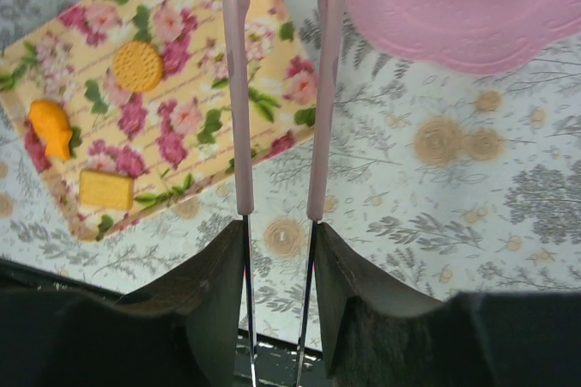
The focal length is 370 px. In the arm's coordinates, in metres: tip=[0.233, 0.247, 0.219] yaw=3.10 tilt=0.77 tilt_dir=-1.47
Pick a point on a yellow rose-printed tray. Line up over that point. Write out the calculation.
Yellow rose-printed tray: pixel (153, 136)
Where the gripper would land: (312, 177)
Offset right in the image ≈ -0.158 m
Offset up in the image ≈ 0.041 m
Image right, in the arm's axes = (cos(yaw), sin(yaw)) = (cos(3.10), sin(3.10)) = (-0.999, 0.042)
Image up, in the arm's axes = (-sin(yaw), cos(yaw)) = (-0.042, -0.999)
Move = offset right × image right + offset up × image up = -0.158 × (-0.999, 0.042) + 0.041 × (-0.042, -0.999) = (0.156, -0.048) m
New position = tip + move = (0.233, 0.247) + (0.156, -0.048) = (0.389, 0.199) m
Distance to move = √(0.156² + (-0.048)²) = 0.163 m
Already lined up (within 0.02 m)? 0.163 ≥ 0.02, so no
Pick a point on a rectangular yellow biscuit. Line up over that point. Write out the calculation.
Rectangular yellow biscuit: pixel (105, 189)
Where the gripper would land: (312, 177)
Offset right in the image ≈ -0.210 m
Offset up in the image ≈ -0.012 m
Image right, in the arm's axes = (cos(yaw), sin(yaw)) = (cos(3.10), sin(3.10)) = (-0.999, 0.042)
Image up, in the arm's axes = (-sin(yaw), cos(yaw)) = (-0.042, -0.999)
Move = offset right × image right + offset up × image up = -0.210 × (-0.999, 0.042) + (-0.012) × (-0.042, -0.999) = (0.210, 0.003) m
New position = tip + move = (0.233, 0.247) + (0.210, 0.003) = (0.443, 0.250) m
Distance to move = √(0.210² + 0.003²) = 0.210 m
Already lined up (within 0.02 m)? 0.210 ≥ 0.02, so no
